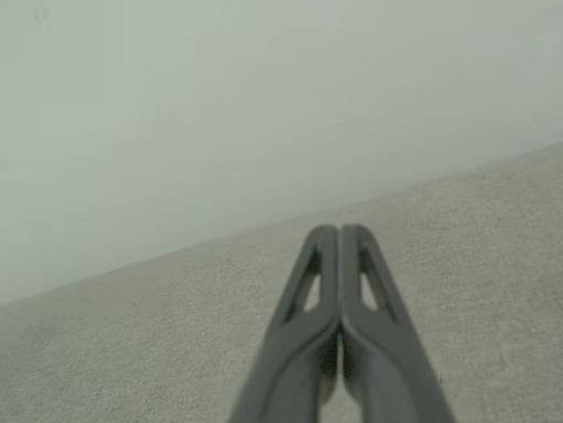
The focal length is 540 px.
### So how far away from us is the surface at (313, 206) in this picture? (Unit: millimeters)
700 mm

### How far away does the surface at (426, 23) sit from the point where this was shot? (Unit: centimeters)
57.4 cm

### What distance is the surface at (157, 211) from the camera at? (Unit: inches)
29.7 in

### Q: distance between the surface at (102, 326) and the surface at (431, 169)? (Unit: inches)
16.1 in

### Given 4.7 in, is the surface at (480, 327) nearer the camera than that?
No

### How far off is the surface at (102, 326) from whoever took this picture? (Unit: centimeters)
45.1 cm

